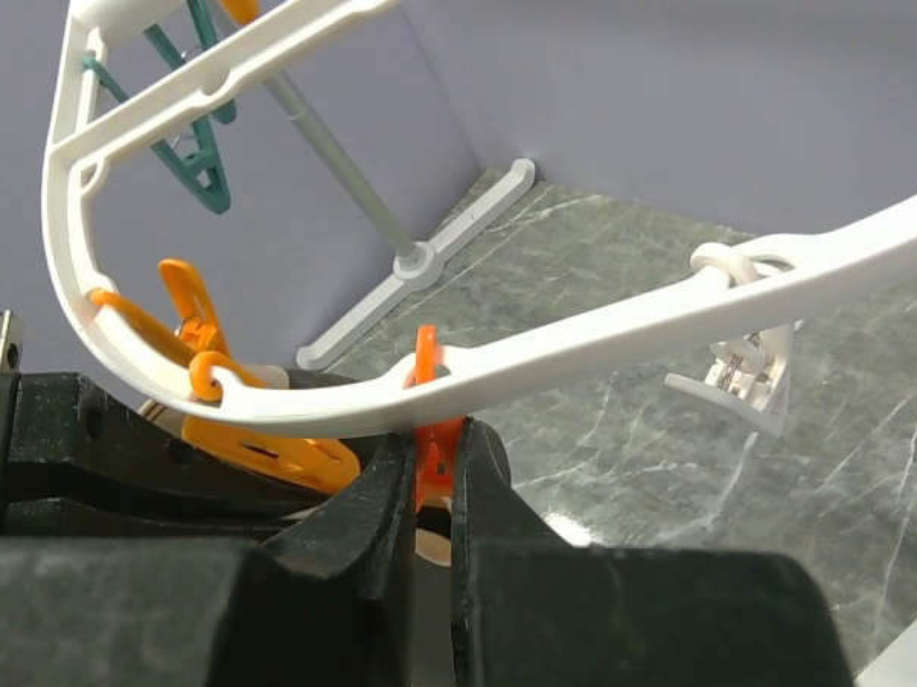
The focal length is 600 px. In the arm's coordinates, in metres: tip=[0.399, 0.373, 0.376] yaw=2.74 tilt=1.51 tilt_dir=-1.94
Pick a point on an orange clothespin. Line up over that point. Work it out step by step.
Orange clothespin: at (433, 434)
Going straight down, the gripper lands at: (439, 436)
Error right in the image ≈ 0.005 m
Error up in the image ≈ -0.006 m
Image right, in the arm's axes = (cos(yaw), sin(yaw)) = (cos(2.74), sin(2.74)) = (-0.920, 0.391)
Image up, in the arm's axes = (-sin(yaw), cos(yaw)) = (-0.391, -0.920)
Move = error right · image right + error up · image up = 0.005 · (-0.920, 0.391) + (-0.006) · (-0.391, -0.920) = (-0.002, 0.007) m
Goal = tip + move = (0.399, 0.373) + (-0.002, 0.007) = (0.397, 0.380) m
Length of the move = √((-0.002)² + 0.007²) = 0.007 m
Lined up already (within 0.02 m)? 0.007 < 0.02, so yes
